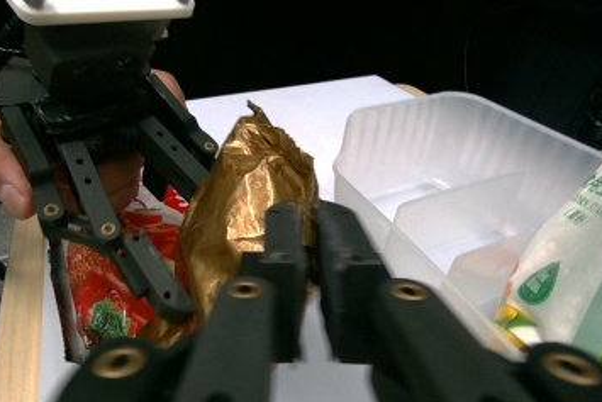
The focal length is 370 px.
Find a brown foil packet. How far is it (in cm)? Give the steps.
Position in the image: (260, 177)
Edge pixels: (197, 316), (296, 146)
Size in pixels = sqrt((296 - 197)^2 + (316 - 146)^2) = 197 px
Real size: about 7.5 cm
Distance from the camera = focal length * real size / size in pixels = 370 * 7.5 / 197 = 14.1 cm
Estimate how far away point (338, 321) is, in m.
0.08
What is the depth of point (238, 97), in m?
0.54
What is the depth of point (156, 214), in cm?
28.6
